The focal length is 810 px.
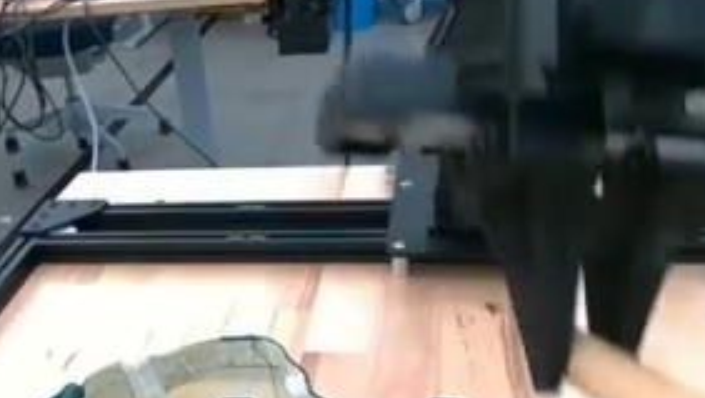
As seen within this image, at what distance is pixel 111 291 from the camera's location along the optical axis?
2.042 ft

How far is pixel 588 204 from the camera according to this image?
270mm

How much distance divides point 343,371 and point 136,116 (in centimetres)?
286.5

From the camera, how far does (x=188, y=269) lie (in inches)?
25.50

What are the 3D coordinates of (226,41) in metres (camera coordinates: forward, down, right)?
(4.216, -0.793, -0.657)

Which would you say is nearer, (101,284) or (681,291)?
(681,291)

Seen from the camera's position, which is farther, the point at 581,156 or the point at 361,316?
the point at 361,316

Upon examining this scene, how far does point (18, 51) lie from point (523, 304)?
2.523 meters

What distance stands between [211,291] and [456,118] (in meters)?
0.392

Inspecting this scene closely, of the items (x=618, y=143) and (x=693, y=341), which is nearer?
(x=618, y=143)

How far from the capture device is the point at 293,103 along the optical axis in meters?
3.401

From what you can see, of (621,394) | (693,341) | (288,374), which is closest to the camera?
(621,394)

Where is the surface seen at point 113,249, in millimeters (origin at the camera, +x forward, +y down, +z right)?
(665, 42, -202)

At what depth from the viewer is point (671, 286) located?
59.2 cm

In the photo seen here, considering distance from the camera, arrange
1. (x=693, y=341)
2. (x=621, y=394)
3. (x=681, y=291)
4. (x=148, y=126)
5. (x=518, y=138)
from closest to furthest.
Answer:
(x=621, y=394) → (x=518, y=138) → (x=693, y=341) → (x=681, y=291) → (x=148, y=126)

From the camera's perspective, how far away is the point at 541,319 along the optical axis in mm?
269

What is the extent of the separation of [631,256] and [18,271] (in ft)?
1.704

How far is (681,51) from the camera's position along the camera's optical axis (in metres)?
0.239

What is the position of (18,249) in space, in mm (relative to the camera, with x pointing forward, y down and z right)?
(661, 41, -283)

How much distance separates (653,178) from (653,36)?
5.4cm

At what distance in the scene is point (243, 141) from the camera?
10.106 ft

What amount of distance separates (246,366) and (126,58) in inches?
136.96

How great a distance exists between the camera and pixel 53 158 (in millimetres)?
3068
